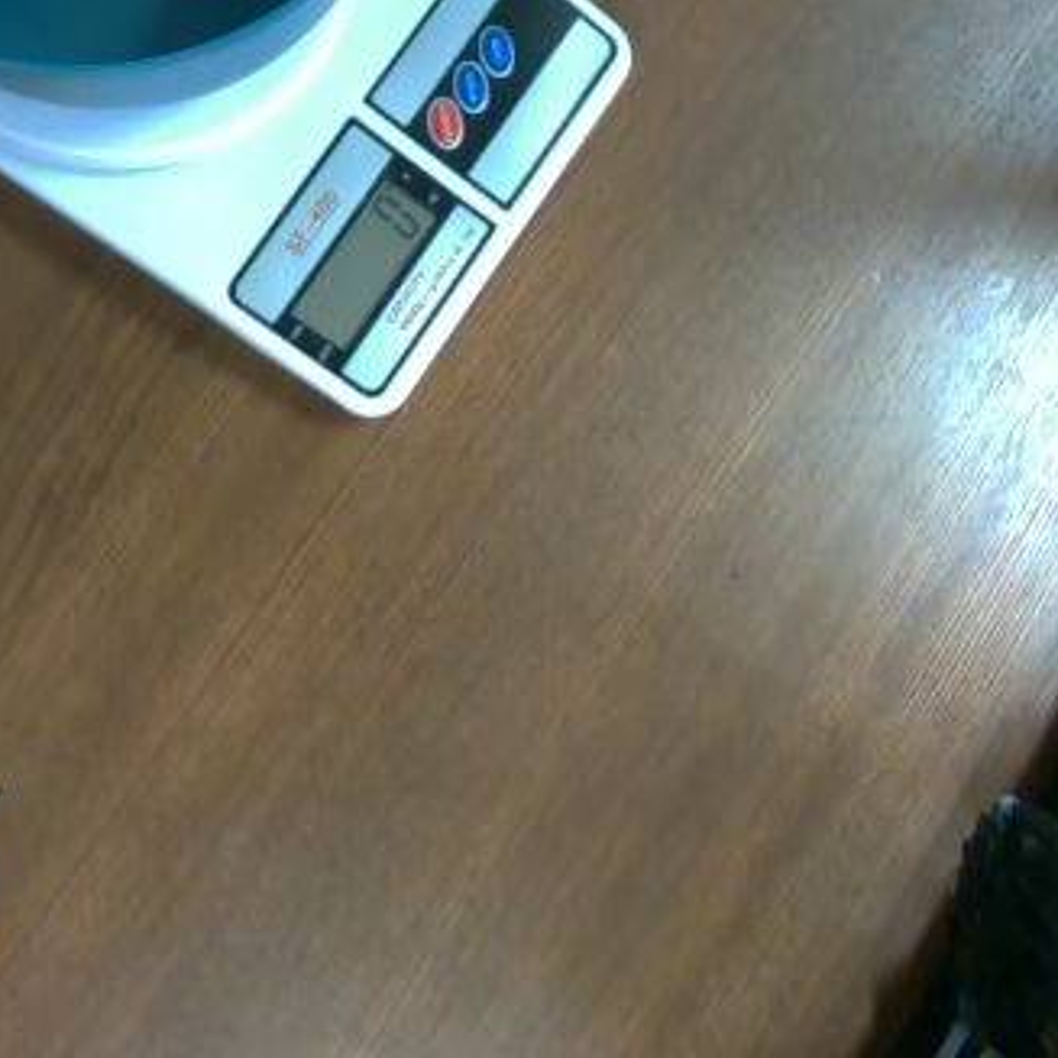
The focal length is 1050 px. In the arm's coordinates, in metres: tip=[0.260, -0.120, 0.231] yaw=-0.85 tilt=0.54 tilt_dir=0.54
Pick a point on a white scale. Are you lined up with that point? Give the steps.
White scale: at (318, 195)
Where the gripper would land: (406, 636)
Offset right in the picture ~ -0.030 m
Offset up in the picture ~ 0.134 m
Picture right, in the arm's axes = (cos(yaw), sin(yaw)) = (cos(-0.85), sin(-0.85)) = (0.660, -0.751)
Picture up, in the arm's axes = (-sin(yaw), cos(yaw)) = (0.751, 0.660)
Move = offset right * picture right + offset up * picture up = -0.030 * (0.660, -0.751) + 0.134 * (0.751, 0.660) = (0.081, 0.111) m
Target = tip + move = (0.260, -0.120) + (0.081, 0.111) = (0.341, -0.009) m
Distance to move = sqrt(0.081**2 + 0.111**2) = 0.137 m
Lined up (within 0.02 m)? 0.137 >= 0.02, so no
